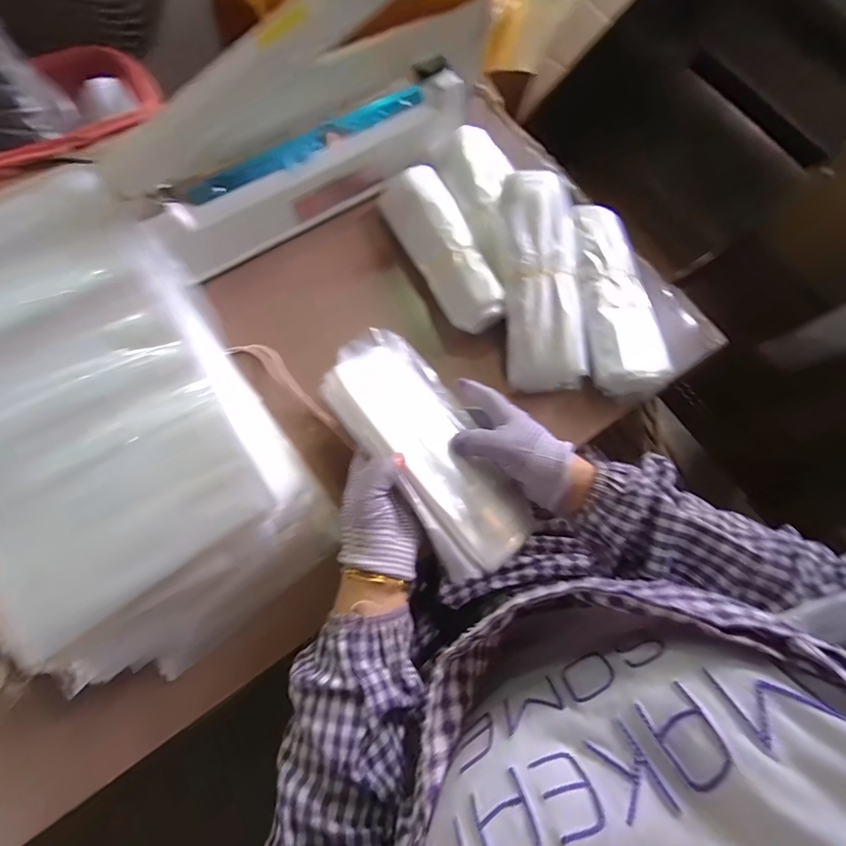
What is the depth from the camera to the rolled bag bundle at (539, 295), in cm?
46.4
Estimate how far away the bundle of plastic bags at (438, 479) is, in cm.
38.6
